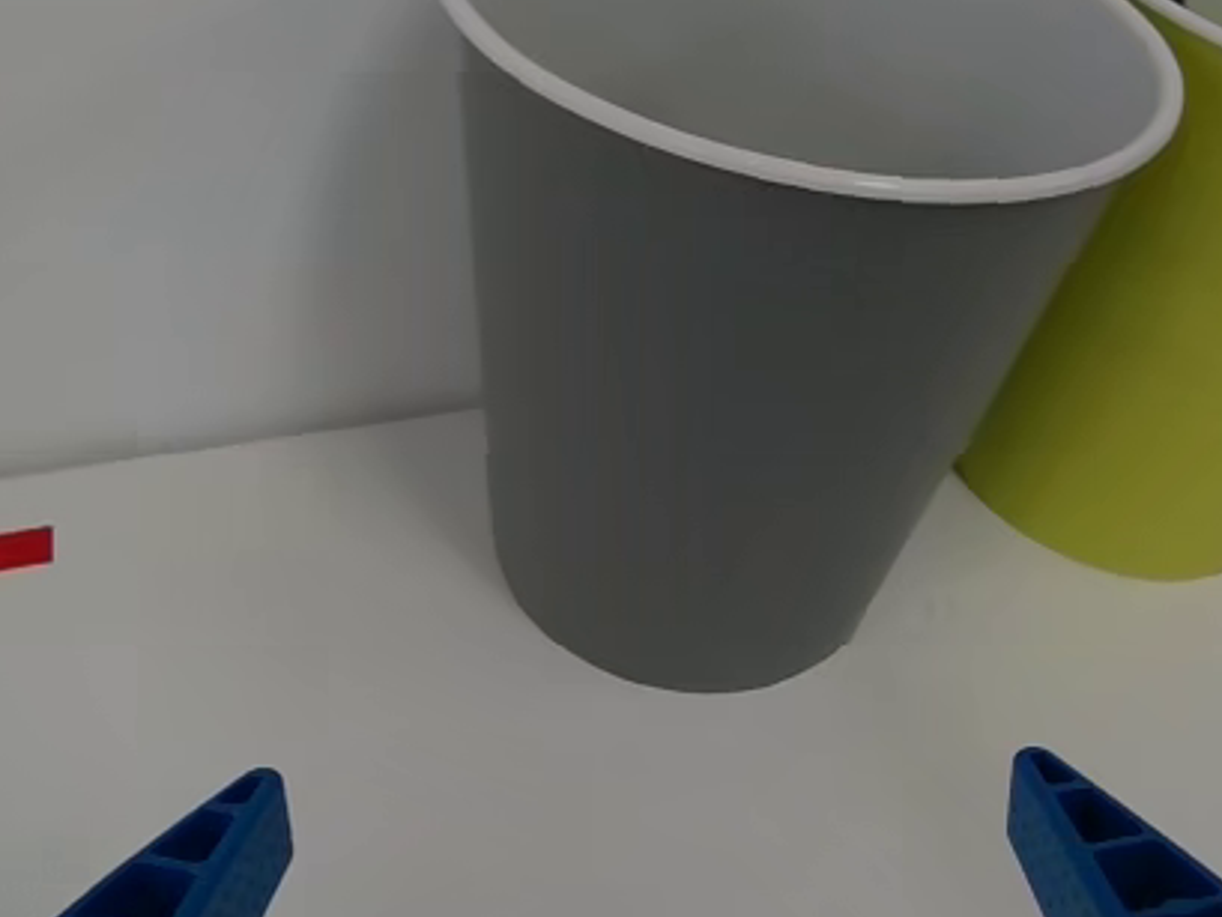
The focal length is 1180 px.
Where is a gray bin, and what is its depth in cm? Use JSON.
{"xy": [742, 365], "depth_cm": 30.9}
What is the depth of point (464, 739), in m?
0.398
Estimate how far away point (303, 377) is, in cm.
46.7
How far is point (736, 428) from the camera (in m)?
0.328
